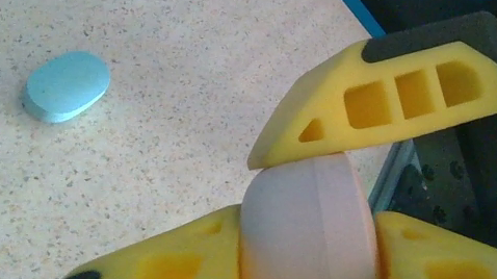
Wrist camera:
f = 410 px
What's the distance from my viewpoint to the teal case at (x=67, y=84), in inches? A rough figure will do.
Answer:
Estimated at 11 in.
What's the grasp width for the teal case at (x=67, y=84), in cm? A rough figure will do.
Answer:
Just about 4 cm.
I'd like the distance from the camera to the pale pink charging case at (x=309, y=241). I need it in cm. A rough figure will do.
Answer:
It's roughly 7 cm from the lens.
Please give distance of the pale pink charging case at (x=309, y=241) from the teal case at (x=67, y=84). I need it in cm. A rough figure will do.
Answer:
The distance is about 28 cm.
